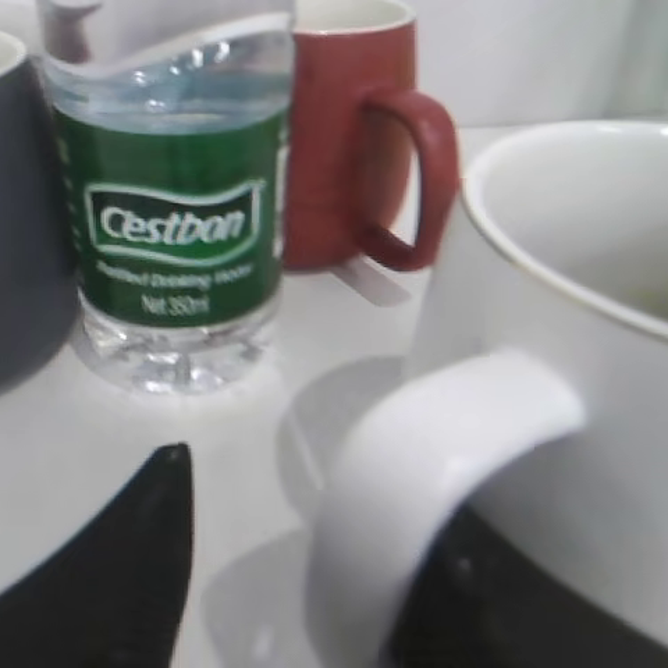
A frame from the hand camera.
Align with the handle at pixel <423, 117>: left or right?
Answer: right
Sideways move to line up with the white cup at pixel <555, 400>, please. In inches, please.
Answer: 1.5 inches right
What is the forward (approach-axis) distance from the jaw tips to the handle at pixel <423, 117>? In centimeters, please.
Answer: 10.7 centimeters
